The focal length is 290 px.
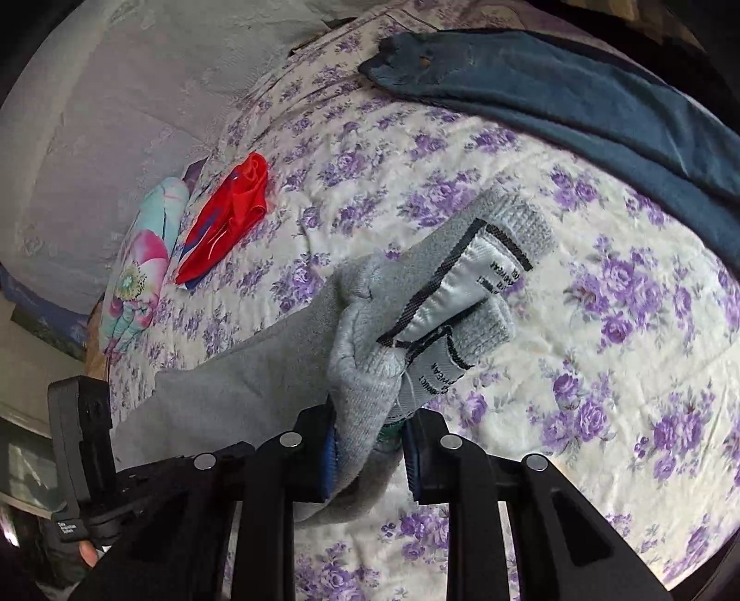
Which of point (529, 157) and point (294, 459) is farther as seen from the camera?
point (529, 157)

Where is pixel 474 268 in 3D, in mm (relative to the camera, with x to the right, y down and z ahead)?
(26, -12, 69)

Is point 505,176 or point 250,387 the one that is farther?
point 250,387

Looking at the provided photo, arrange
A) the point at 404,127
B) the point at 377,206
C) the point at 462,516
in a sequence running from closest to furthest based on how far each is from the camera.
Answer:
the point at 462,516 < the point at 377,206 < the point at 404,127

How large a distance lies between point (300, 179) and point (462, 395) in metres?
0.343

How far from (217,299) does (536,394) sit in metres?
0.381

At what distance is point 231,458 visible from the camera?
71 millimetres

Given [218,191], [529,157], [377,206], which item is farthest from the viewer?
[218,191]

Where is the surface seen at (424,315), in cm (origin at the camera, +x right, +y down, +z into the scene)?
(1.4, 0.0, 7.5)

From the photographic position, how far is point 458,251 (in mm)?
69

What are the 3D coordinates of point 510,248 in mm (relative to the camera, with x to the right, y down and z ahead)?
(36, -17, 66)

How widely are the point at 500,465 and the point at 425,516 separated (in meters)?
0.103

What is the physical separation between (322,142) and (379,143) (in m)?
0.128

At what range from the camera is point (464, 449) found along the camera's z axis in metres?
0.074

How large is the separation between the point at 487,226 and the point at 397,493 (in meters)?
0.161

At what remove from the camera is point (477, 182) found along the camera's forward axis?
0.210m

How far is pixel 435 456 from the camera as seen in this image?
0.245 ft

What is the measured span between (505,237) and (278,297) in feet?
0.813

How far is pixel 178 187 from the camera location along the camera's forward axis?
0.609 metres

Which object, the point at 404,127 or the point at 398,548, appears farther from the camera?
the point at 404,127

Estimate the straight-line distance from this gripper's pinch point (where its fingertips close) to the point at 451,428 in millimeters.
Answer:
62

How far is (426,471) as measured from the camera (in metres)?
0.070

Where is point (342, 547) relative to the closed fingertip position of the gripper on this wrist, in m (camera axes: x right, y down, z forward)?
(-0.022, 0.129, 0.023)

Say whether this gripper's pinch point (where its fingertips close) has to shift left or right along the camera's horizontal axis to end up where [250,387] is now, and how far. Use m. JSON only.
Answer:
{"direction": "left", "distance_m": 0.108}

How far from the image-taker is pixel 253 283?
311 millimetres

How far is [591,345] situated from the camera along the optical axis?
125 millimetres

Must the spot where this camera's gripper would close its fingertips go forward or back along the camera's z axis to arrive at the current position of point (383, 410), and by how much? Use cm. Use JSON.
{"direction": "back", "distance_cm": 4.4}
